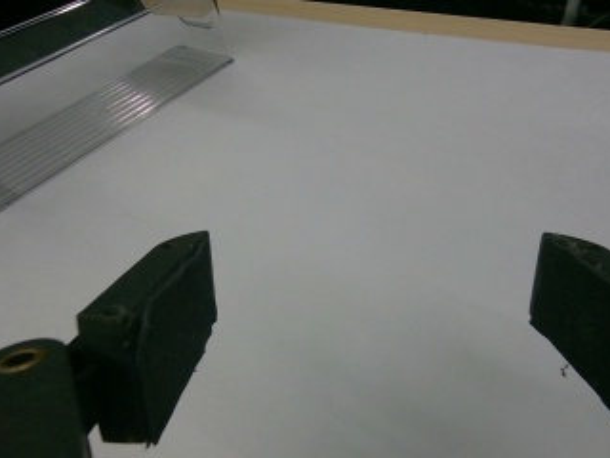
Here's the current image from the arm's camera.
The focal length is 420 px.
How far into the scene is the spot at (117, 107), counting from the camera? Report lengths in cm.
Maybe 39 centimetres.
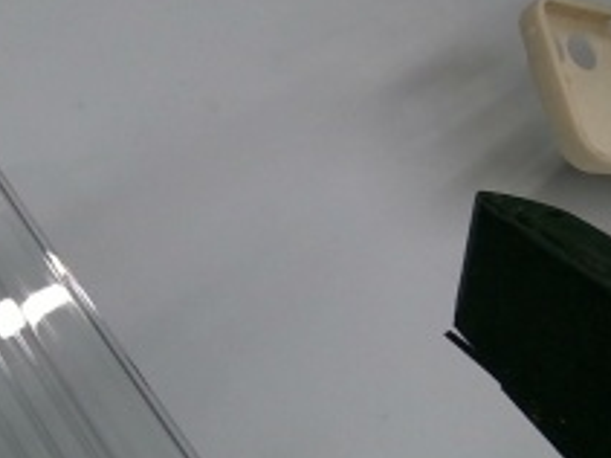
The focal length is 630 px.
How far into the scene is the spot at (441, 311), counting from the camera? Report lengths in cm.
Maybe 29 centimetres.
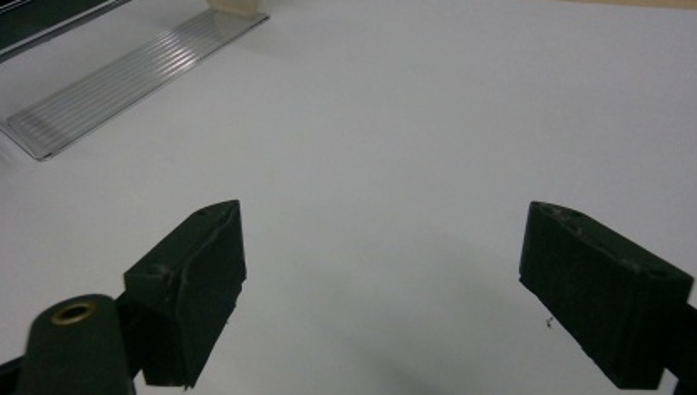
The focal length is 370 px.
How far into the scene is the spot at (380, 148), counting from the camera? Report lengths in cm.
Maybe 23 centimetres.
